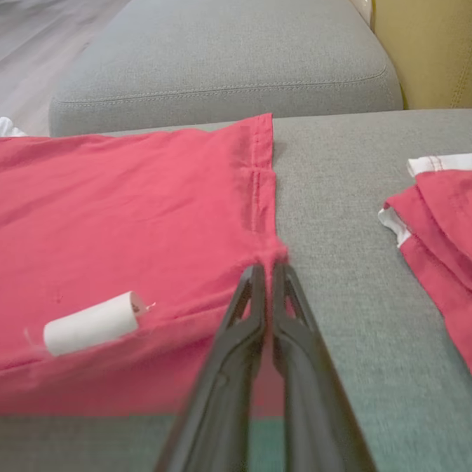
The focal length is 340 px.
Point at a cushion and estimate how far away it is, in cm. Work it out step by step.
Position in the image: (237, 43)
Edge pixels: (82, 54), (369, 31)
Size in the image = sqrt((369 - 82)^2 + (54 - 31)^2) = 288 px
Physical size ≈ 48.8 cm
Distance = focal length * physical size / size in the image = 340 * 48.8 / 288 = 57.6 cm
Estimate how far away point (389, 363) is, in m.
0.161
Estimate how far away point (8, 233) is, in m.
0.225
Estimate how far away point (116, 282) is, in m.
0.189
